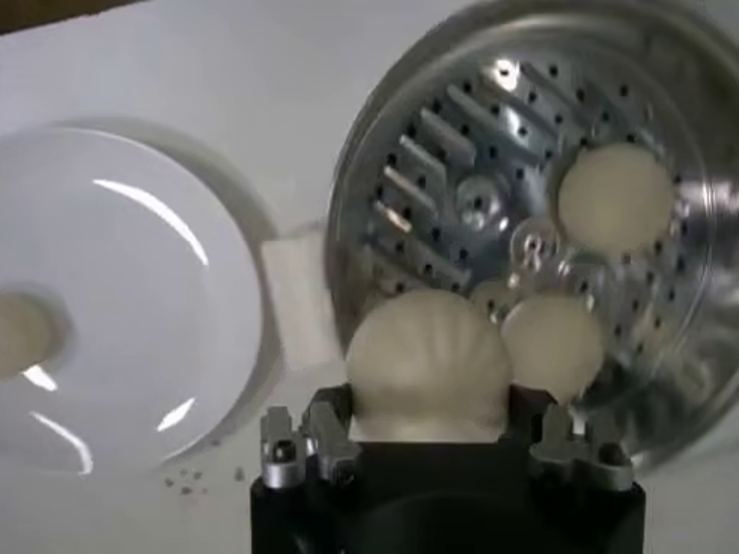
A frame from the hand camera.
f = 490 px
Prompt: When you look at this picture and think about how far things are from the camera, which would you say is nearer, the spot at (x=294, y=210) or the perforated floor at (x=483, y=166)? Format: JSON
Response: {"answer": "perforated floor at (x=483, y=166)"}

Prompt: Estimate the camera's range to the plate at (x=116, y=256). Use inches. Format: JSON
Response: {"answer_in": 18.8}

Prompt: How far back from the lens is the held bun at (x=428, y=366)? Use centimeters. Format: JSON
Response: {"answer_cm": 21.6}

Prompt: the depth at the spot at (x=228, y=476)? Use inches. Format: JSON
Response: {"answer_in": 20.4}

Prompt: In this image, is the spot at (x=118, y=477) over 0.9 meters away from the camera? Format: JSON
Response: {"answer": false}

